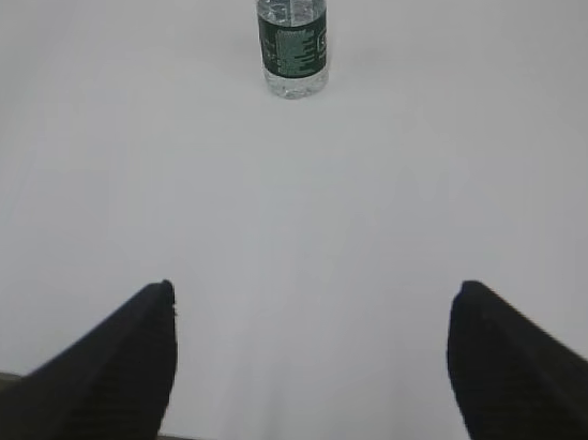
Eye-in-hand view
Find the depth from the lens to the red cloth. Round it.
I can't spot any red cloth.
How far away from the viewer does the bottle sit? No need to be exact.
About 417 millimeters.
